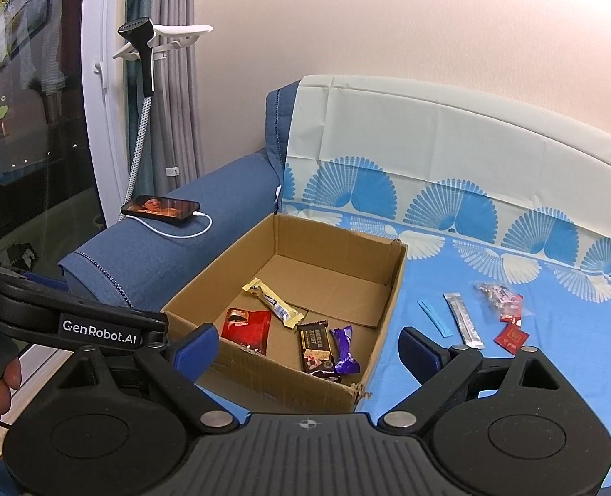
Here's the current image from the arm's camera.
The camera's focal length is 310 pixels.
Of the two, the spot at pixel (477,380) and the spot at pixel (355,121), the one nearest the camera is the spot at pixel (477,380).
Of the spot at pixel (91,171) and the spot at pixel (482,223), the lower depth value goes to the spot at pixel (482,223).
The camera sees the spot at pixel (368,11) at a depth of 29.1 inches.
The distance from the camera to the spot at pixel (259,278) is 23.6 inches.
